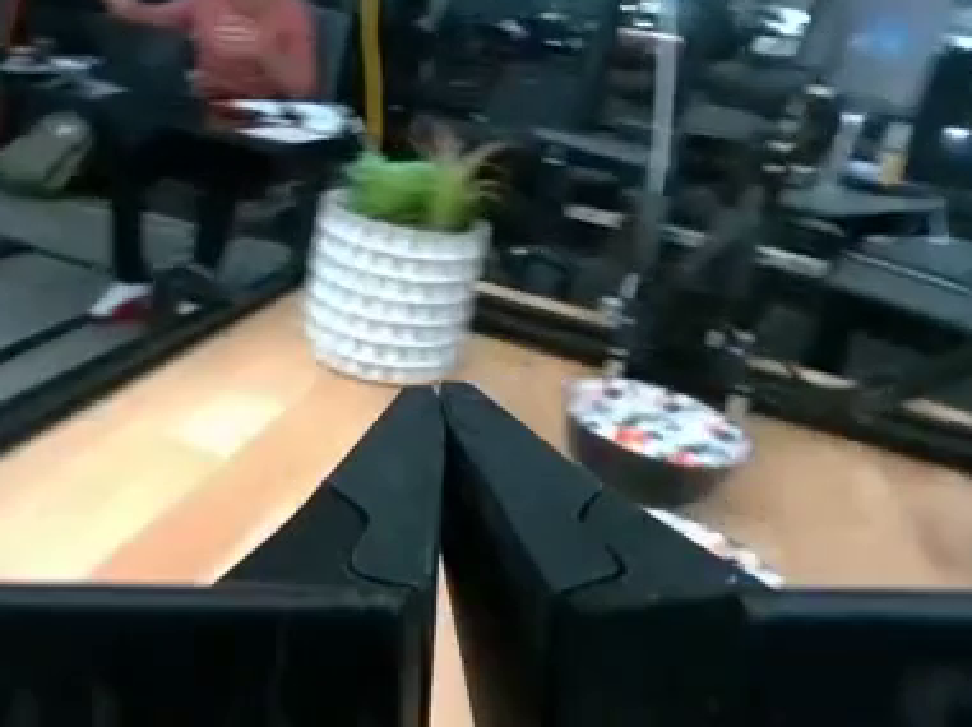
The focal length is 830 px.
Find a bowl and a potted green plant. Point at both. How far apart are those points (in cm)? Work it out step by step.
Bowl: pixel (667, 432), depth ≈ 56.8 cm
Potted green plant: pixel (399, 246), depth ≈ 61.2 cm
Gap across the image ≈ 22.4 cm
Depth gap = 61.2 − 56.8 = 4.4 cm
Straight-line distance = √(gap across the image² + depth gap²) = √(22.4² + 4.4²) = 22.8 cm
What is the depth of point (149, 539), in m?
0.419
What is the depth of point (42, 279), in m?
2.955
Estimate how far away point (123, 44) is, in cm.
234.9
